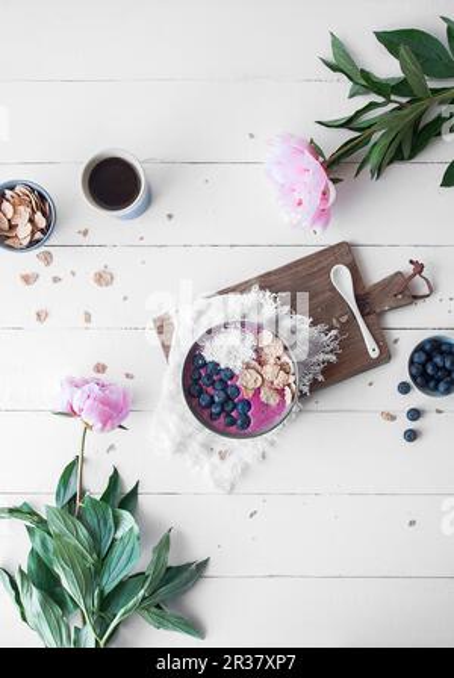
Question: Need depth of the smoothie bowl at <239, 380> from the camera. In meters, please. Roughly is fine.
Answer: It's about 1.30 meters away.

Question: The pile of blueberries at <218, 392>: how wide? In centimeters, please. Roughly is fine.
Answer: I'd estimate 5 centimeters.

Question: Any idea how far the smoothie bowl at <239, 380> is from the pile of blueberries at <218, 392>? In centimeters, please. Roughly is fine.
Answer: roughly 3 centimeters

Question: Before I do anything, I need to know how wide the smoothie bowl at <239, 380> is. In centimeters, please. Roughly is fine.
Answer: Maybe 13 centimeters.

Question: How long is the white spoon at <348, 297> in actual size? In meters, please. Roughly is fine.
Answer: That's around 0.12 meters.

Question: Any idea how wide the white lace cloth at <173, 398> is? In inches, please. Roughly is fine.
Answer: I'd put it at 9 inches.

